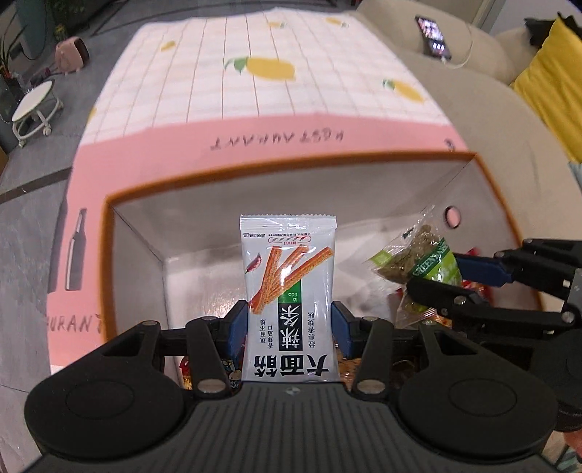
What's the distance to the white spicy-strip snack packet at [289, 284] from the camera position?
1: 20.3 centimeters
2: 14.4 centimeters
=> 2: 14.4 centimeters
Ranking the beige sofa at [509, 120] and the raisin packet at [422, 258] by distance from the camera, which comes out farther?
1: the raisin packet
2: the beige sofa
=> 2: the beige sofa
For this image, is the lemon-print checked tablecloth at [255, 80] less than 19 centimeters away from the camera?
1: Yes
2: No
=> 2: No
